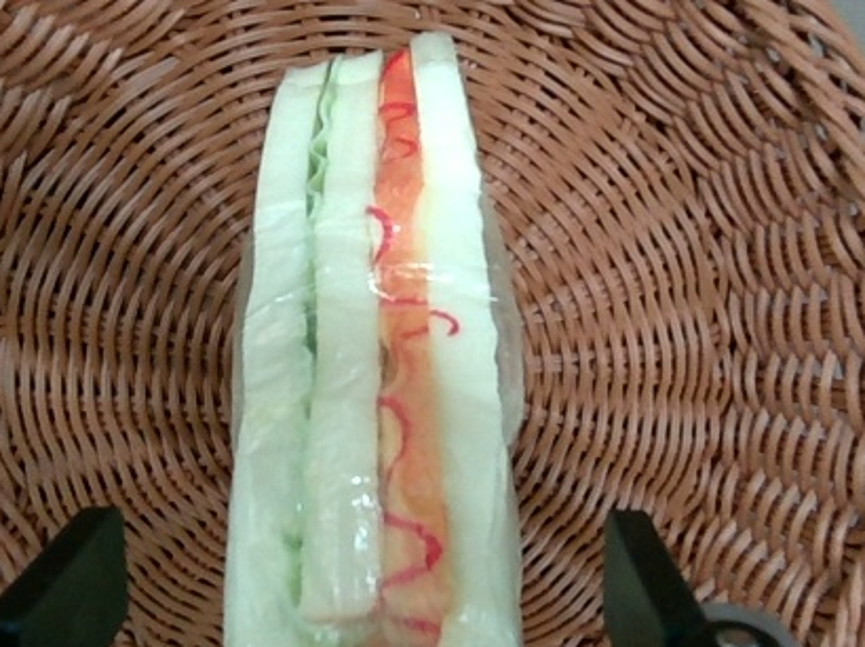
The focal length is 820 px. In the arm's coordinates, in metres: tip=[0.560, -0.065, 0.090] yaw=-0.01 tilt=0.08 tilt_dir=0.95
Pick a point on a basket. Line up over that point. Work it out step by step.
Basket: at (1, 218)
Where the gripper would land: (371, 523)
Gap right in the picture ≈ -0.105 m
Gap up in the picture ≈ 0.059 m
Picture right, in the arm's axes = (cos(yaw), sin(yaw)) = (cos(-0.01), sin(-0.01)) = (1.000, -0.010)
Picture up, in the arm's axes = (-sin(yaw), cos(yaw)) = (0.010, 1.000)
Move = gap right * picture right + gap up * picture up = -0.105 * (1.000, -0.010) + 0.059 * (0.010, 1.000) = (-0.104, 0.060) m
Goal = tip + move = (0.560, -0.065) + (-0.104, 0.060) = (0.456, -0.005) m
Length of the move = sqrt((-0.104)^2 + 0.060^2) = 0.120 m
Lined up already (within 0.02 m)? 0.120 >= 0.02, so no
